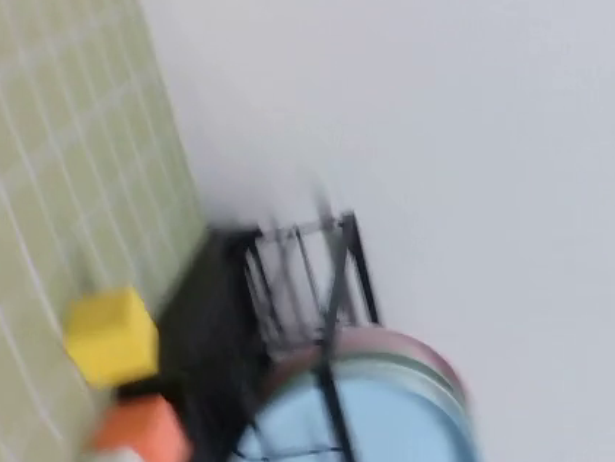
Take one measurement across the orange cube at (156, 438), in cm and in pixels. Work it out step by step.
Real size: about 5.3 cm
Opposite edges: (107, 411), (188, 457)
Apparent size = sqrt((188 - 107)^2 + (457 - 411)^2) = 93 px
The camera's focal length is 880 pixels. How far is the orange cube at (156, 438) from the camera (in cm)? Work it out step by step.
Distance = focal length * real size / apparent size = 880 * 5.3 / 93 = 50.2 cm
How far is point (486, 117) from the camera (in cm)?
77.5
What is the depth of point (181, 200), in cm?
72.4
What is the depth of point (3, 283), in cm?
43.1
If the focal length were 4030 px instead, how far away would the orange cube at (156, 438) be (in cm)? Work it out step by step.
Distance = focal length * real size / apparent size = 4030 * 5.3 / 93 = 229.7 cm
